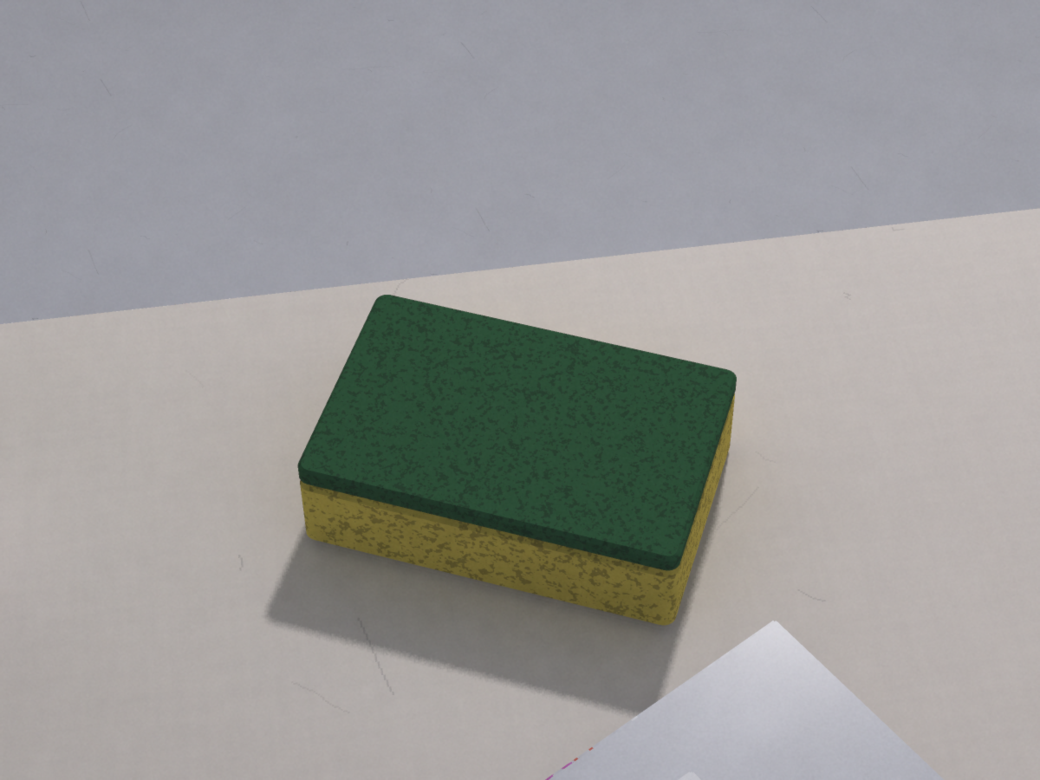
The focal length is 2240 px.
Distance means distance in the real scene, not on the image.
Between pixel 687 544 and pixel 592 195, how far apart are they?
3.576 feet

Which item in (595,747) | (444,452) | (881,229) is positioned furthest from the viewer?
(881,229)

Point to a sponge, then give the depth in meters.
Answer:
(520, 458), 0.596 meters

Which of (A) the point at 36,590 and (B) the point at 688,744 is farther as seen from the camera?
(A) the point at 36,590

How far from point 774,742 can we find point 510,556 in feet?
0.28

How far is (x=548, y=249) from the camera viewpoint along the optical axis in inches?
63.97

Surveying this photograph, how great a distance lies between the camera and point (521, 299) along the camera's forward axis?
676 millimetres

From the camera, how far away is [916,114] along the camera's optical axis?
1.72 m

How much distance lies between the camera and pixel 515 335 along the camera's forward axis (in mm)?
624

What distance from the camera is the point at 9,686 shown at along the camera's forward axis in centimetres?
58.7

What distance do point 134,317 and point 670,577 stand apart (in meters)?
0.19

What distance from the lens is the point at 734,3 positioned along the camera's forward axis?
180.4cm

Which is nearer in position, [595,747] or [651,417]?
[595,747]

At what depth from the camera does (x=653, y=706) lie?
0.57 m

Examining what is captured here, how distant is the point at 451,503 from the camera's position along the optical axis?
0.59m

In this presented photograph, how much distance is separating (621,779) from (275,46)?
50.84 inches

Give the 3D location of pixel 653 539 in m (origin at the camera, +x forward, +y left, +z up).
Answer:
(0.578, -0.034, -0.039)

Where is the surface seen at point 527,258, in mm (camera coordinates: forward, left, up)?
(1619, -5, 95)
